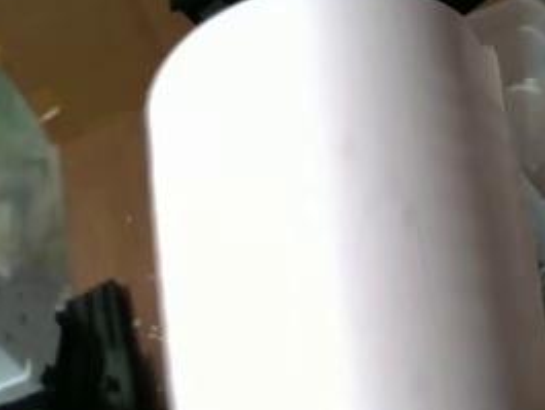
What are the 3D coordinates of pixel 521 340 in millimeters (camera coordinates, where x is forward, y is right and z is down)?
(89, 33, 18)

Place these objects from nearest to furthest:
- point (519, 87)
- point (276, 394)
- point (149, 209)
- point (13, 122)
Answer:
1. point (276, 394)
2. point (519, 87)
3. point (149, 209)
4. point (13, 122)

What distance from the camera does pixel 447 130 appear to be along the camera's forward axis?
94 mm

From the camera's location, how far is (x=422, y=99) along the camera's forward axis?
94 mm

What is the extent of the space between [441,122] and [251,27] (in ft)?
0.10

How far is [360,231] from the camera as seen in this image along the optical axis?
0.284ft

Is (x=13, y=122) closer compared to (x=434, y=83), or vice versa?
(x=434, y=83)

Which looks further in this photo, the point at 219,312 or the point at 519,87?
the point at 519,87

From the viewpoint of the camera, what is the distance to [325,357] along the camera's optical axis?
0.270 ft

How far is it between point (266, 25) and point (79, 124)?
95.5cm

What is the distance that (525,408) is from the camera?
84mm

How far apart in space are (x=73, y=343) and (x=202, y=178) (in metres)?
0.48

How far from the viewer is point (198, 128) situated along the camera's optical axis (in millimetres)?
100

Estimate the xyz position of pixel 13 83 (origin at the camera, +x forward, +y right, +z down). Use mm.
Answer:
(936, -361, -169)

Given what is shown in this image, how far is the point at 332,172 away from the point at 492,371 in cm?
3.3

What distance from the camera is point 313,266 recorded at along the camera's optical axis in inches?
3.39

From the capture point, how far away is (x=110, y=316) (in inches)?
26.67

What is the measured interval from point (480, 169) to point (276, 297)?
0.113ft

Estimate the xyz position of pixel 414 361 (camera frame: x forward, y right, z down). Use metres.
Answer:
(0.081, 0.017, 0.019)

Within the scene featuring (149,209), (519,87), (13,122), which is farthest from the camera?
(13,122)

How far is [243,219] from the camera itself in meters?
0.09
